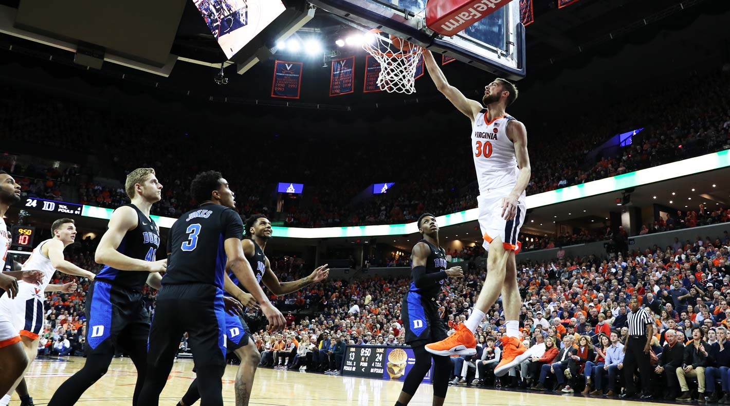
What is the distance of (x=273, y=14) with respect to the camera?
8969 millimetres

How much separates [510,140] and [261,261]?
269 cm

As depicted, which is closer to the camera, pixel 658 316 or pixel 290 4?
pixel 290 4

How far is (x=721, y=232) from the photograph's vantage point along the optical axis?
61.5 feet

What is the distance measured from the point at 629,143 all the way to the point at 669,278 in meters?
10.8

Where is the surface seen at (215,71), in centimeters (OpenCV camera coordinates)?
(-777, -681, 2880)

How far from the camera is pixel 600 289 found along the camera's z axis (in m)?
15.4

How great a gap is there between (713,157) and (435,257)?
17.0 m

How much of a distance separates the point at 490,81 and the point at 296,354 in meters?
15.0

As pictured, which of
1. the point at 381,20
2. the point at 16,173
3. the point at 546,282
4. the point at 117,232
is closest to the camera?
the point at 117,232

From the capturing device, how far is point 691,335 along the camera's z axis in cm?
1026

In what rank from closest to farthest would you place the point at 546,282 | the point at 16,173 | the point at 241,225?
the point at 241,225 < the point at 546,282 < the point at 16,173

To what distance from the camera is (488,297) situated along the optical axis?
3988mm

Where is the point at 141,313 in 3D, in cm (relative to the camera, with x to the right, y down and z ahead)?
(-178, 88, 441)

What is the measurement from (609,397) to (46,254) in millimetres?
9237

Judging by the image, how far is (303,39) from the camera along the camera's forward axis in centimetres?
2311

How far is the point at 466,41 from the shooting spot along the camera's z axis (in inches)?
209

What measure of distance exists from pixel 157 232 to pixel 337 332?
15.1m

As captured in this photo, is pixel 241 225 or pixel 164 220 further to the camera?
pixel 164 220

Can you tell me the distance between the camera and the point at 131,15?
42.6 feet

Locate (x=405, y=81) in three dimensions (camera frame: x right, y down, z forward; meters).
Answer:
(0.54, -1.62, 7.41)

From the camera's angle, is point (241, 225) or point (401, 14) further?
point (401, 14)

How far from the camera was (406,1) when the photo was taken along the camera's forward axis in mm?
5262
